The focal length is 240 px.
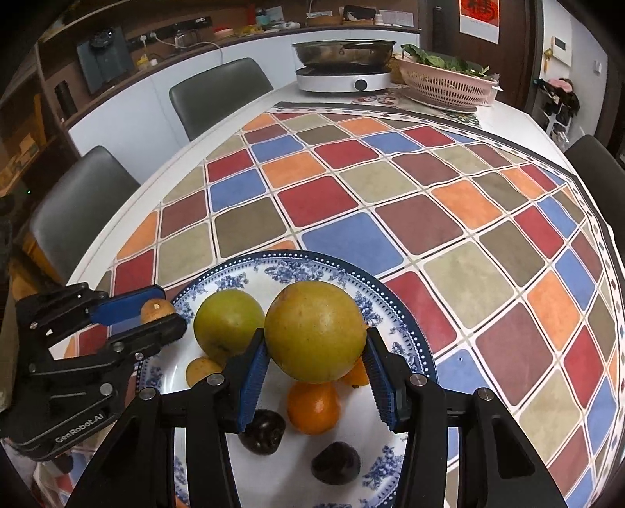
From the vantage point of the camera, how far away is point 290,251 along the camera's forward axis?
19.1cm

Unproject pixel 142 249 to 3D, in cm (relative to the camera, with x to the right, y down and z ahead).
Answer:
(-21.5, -2.4, 24.2)

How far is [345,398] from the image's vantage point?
0.441ft

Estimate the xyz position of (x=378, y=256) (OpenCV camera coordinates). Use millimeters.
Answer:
(52, -11, 196)

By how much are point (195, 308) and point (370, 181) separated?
0.221 meters

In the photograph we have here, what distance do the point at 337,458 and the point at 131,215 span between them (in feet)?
1.337

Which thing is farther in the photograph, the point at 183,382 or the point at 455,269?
the point at 455,269

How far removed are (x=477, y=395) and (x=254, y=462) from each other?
135mm

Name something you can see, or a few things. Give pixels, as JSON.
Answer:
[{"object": "small yellow fruit", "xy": [203, 370]}]

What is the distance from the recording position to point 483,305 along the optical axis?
6.24 inches

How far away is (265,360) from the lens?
10.6 cm

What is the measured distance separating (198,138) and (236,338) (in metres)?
0.488

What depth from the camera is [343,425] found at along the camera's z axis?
0.409ft

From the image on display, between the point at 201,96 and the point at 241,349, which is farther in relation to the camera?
the point at 201,96

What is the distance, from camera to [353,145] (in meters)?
0.307

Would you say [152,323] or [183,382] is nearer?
[152,323]

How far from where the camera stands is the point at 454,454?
0.336ft

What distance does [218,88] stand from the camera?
0.552m
